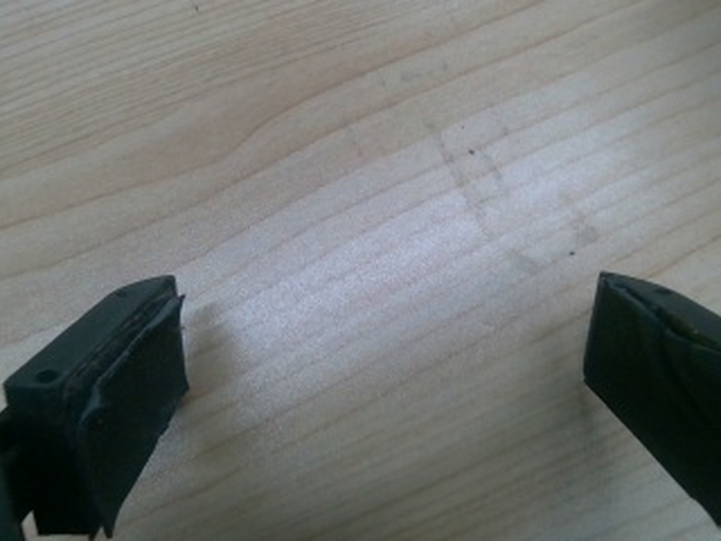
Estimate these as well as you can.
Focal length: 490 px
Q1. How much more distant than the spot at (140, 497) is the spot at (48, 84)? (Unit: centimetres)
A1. 2.2 cm

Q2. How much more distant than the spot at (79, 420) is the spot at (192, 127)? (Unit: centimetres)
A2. 6.0 cm

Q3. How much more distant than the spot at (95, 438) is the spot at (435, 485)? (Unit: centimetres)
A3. 4.1 cm

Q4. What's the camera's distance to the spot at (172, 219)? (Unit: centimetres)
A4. 11.2 cm

